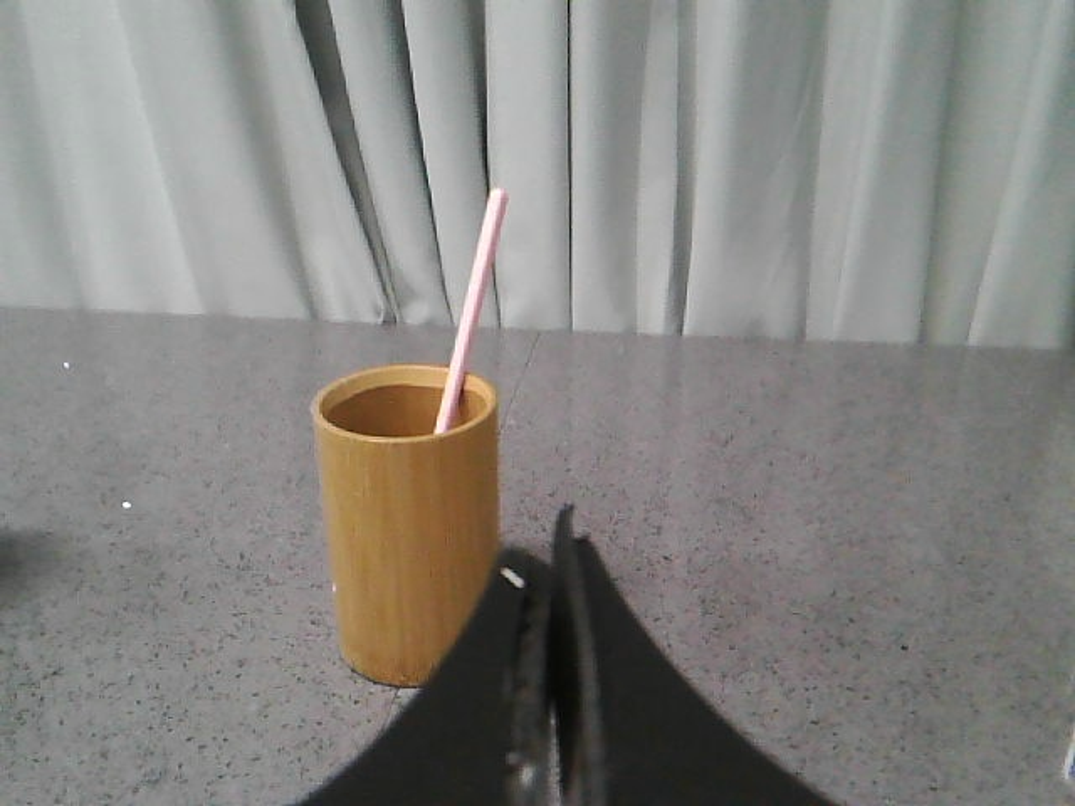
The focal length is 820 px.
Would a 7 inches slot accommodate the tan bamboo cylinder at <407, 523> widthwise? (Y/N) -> Y
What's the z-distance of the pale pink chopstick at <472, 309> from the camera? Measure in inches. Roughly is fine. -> 15 inches
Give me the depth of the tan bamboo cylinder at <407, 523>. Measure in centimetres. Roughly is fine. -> 35 centimetres
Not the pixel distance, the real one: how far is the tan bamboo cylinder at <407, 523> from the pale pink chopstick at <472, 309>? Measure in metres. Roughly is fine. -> 0.10 metres
